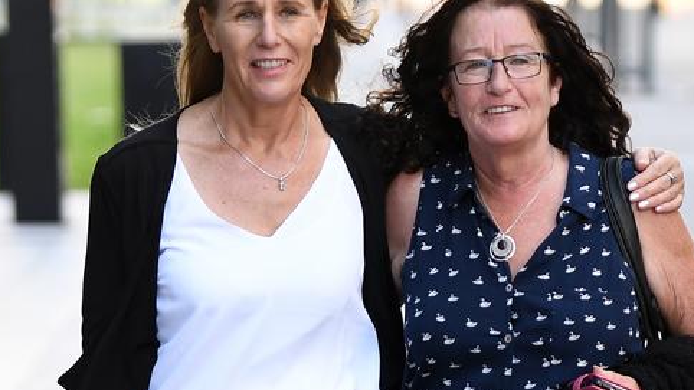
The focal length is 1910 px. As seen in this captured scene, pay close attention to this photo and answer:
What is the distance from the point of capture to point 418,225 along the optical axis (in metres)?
3.70

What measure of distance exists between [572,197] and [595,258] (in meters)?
0.13

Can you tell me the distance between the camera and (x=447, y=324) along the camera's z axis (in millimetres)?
3514

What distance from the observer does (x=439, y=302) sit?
355cm

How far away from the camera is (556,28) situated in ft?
12.1

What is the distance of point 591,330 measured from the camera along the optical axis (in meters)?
3.48

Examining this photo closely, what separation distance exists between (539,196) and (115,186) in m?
0.81

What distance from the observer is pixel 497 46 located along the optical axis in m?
3.63

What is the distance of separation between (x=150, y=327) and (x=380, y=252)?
0.47 m

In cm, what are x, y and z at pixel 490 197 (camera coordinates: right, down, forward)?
(28, 1, 369)

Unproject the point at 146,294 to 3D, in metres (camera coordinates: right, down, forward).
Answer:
(-0.37, 0.18, 3.51)

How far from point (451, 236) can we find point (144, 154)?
1.98 ft

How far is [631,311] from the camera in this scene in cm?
352

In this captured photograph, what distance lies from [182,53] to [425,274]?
2.27 ft

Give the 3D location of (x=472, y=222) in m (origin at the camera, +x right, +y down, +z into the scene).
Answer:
(0.24, 0.05, 3.65)

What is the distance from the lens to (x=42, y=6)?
1003cm

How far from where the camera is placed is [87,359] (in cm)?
358

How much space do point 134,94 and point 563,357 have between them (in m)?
6.00
